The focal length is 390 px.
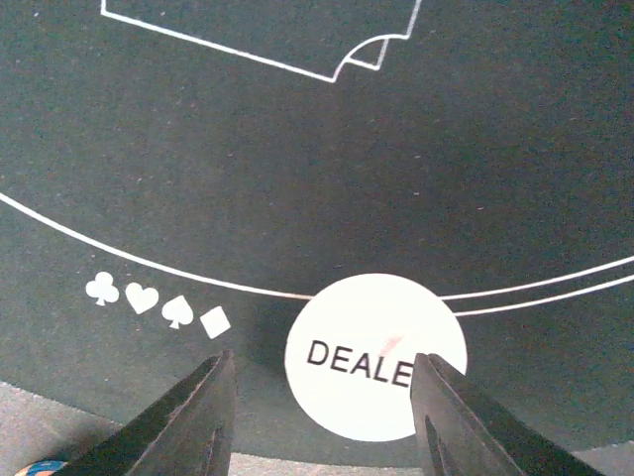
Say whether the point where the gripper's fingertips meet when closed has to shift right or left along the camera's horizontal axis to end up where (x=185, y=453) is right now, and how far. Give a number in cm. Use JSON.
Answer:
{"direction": "left", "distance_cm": 2.4}

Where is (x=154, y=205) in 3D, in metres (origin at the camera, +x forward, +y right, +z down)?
(0.102, -0.042, -0.009)

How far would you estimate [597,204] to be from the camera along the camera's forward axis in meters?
0.096

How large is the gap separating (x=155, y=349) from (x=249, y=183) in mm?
55

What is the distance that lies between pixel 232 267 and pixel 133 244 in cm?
2.8

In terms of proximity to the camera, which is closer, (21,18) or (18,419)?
(21,18)

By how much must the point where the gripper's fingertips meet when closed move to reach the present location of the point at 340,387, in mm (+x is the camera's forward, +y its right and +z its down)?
(13, 5, 8)

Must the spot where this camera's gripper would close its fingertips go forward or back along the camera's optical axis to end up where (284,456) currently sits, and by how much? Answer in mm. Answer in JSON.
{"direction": "forward", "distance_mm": 19}

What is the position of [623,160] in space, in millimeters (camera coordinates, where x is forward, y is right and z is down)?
(94, 76, -19)

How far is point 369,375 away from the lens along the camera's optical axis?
107 millimetres

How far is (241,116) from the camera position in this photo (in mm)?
97

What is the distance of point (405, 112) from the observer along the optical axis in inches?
3.72

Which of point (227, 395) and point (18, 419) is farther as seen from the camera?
point (18, 419)

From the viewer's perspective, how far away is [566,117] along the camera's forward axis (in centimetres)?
9.3

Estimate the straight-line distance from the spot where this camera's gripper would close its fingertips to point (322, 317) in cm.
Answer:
1.5

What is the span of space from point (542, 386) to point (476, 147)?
0.068 meters

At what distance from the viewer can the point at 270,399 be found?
4.36 inches

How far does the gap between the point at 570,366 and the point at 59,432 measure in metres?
0.151

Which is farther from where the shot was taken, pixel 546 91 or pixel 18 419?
pixel 18 419

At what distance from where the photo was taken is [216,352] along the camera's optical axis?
10.9 cm

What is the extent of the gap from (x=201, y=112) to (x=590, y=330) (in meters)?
0.116

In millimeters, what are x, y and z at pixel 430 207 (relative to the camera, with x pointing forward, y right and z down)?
(99, 30, -8)

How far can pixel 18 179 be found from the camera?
10.2 centimetres

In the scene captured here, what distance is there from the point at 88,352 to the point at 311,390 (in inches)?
2.56

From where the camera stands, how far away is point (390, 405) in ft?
0.357
